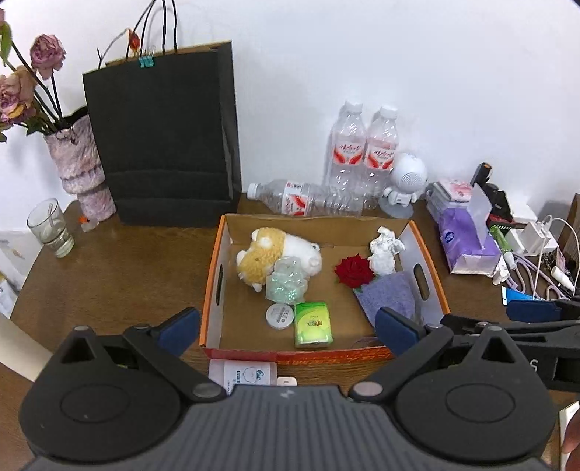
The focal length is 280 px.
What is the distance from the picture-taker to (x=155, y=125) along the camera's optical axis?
37.7cm

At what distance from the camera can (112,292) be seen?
0.405 m

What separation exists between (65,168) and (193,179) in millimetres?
279

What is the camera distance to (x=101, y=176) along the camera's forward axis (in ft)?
1.489

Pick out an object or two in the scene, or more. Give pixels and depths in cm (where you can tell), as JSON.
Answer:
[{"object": "vase", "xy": [84, 168], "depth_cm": 41.5}, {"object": "black paper bag", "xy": [161, 135], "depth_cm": 39.0}, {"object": "crumpled white tissue", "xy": [386, 251], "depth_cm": 45.6}, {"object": "open cardboard box", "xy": [213, 290], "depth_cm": 35.2}, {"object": "small white packet", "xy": [242, 375], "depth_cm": 29.6}, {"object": "crumpled clear bag", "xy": [286, 283]}]

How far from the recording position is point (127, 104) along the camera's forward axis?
1.140 ft

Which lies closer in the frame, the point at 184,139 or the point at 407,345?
the point at 407,345

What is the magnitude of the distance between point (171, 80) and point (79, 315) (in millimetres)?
418

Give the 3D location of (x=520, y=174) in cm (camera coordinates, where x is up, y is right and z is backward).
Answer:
(17.4, 63.9, -55.1)

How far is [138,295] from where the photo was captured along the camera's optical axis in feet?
1.334

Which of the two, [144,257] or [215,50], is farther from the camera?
[144,257]

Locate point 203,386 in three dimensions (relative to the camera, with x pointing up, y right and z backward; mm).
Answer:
(-38, -22, -59)

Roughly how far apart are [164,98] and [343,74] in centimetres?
30.6

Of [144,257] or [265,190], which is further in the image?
[265,190]

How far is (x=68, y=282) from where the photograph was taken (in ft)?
1.327

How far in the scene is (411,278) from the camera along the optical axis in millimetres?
441

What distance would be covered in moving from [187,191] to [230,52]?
259 mm

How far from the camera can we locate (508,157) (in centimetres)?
52.1
